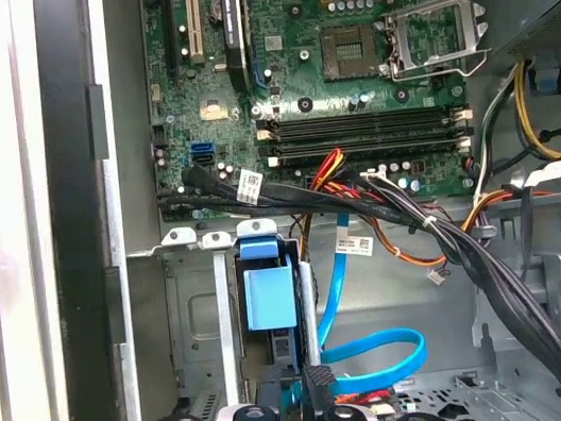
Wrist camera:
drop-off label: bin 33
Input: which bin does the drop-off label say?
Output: Bin 33
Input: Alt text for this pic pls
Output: Open desktop PC case seen from above
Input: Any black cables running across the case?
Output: Yes, a black bundle.
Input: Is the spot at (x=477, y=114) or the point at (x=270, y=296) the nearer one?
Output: point at (x=270, y=296)
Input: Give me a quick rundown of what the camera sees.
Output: Looking down into an open metal computer case with a green circuit board at the top. A thick black cable bundle crosses the middle and runs off to the right, along with some red, yellow and orange wires. Below it there's a bracket with a blue plastic piece and a bright blue cable looping beside it.
